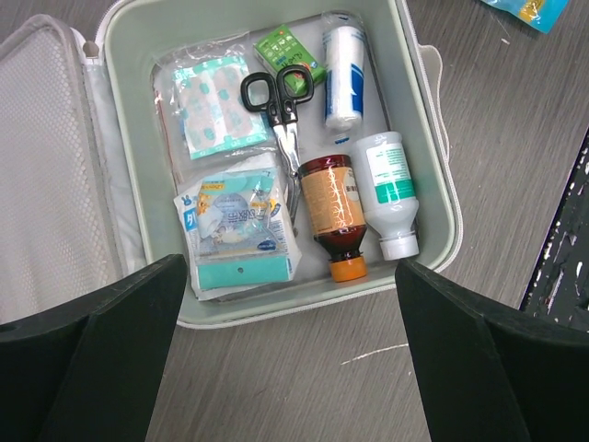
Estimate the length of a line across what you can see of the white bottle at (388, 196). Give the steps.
Real size ≈ 4.1 cm
Edge pixels: (362, 203), (413, 190)
Apparent size = sqrt((413 - 362)^2 + (203 - 190)^2) = 53 px
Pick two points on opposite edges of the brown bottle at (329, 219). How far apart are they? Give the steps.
Real size ≈ 4.0 cm
Edge pixels: (312, 224), (361, 212)
Apparent size = sqrt((361 - 312)^2 + (224 - 212)^2) = 50 px
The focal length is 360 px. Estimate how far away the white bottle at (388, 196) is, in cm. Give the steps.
Depth = focal length * real size / apparent size = 360 * 4.1 / 53 = 27.8 cm
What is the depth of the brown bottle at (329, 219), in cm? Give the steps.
Depth = focal length * real size / apparent size = 360 * 4.0 / 50 = 28.8 cm
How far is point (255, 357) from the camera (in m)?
0.327
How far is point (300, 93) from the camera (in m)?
0.313
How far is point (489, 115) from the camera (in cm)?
32.8
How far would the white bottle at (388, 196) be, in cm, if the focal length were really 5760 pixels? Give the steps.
Depth = focal length * real size / apparent size = 5760 * 4.1 / 53 = 445.6 cm
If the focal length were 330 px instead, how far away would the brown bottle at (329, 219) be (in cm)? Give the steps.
Depth = focal length * real size / apparent size = 330 * 4.0 / 50 = 26.4 cm
